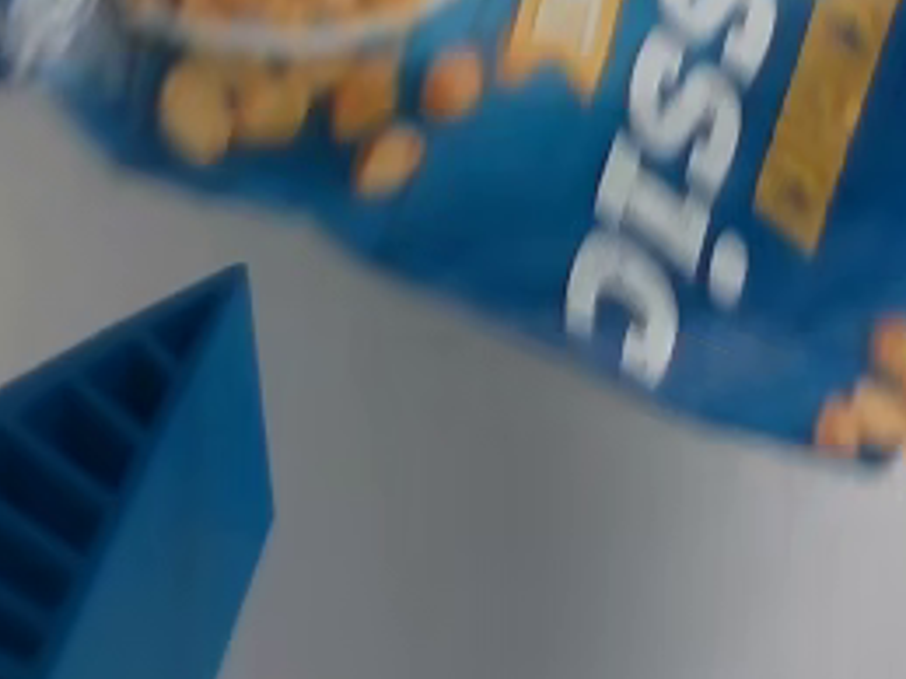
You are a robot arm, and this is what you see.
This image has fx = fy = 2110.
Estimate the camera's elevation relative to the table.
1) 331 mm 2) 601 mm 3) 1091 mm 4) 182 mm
1
